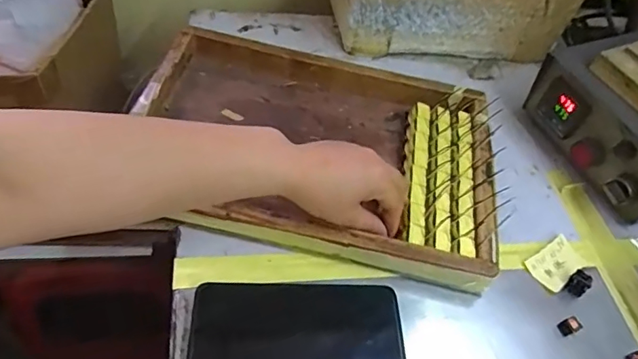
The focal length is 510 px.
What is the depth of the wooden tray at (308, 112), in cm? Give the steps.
Endpoints: (130, 112), (494, 196)
Actual span ~ 37.1 cm
Apparent span = sqrt((494 - 130)**2 + (196 - 112)**2) = 374 px
Depth = focal length * actual span / apparent span = 510 * 37.1 / 374 = 50.6 cm
